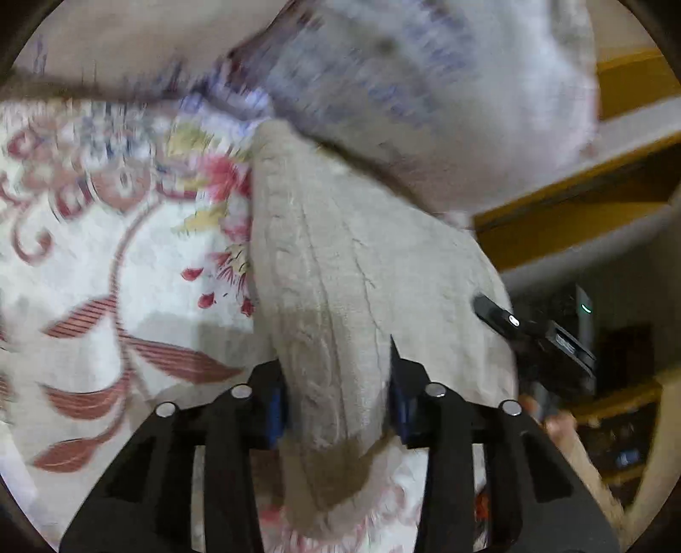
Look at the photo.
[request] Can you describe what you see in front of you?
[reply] A cream cable-knit item hangs between my two black gripper fingers, above fabric printed with flowers and leafy vines. More light-coloured patterned fabric is bunched up behind it. On the right, out of focus, there is a dark device with a hand near it and what look like shelves with yellowish edges.
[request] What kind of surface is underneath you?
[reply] White fabric with a floral print
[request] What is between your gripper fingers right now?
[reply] A cream cable-knit item
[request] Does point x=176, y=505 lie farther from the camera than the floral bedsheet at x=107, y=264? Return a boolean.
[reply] false
